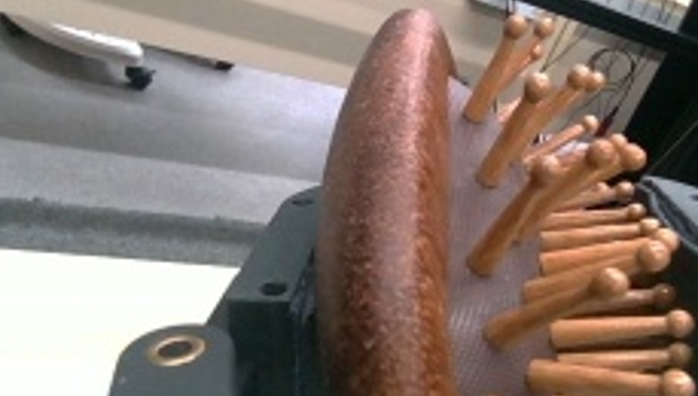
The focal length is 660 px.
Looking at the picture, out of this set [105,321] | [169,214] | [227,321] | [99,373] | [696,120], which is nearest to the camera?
[227,321]

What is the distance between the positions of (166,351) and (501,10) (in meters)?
1.402

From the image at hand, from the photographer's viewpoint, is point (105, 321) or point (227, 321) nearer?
point (227, 321)

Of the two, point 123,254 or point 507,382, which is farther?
point 123,254

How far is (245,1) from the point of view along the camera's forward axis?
1.258 m

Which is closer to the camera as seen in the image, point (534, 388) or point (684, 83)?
point (534, 388)

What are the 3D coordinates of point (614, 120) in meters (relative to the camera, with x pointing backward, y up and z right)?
(-1.596, 0.196, 0.667)

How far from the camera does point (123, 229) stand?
1.318m

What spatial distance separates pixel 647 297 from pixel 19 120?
1.588 m

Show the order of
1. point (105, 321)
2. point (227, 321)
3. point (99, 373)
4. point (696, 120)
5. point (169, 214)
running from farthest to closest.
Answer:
point (169, 214) > point (696, 120) > point (105, 321) > point (99, 373) > point (227, 321)

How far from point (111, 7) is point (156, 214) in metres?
0.403

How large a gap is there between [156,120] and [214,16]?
483 mm

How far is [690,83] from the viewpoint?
4.050 feet

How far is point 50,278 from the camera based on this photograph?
1.086 feet

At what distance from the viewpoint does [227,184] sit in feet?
5.069

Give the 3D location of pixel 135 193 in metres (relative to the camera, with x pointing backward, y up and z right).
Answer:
(-1.411, 0.010, -0.430)

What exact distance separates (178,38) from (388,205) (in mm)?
1288

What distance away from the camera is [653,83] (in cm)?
124.3

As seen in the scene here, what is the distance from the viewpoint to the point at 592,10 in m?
1.074

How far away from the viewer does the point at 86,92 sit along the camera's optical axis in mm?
1668

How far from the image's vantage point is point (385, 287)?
6.5cm

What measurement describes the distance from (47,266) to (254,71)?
5.953ft

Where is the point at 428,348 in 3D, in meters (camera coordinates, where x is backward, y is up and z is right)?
(-0.063, -0.015, 0.008)
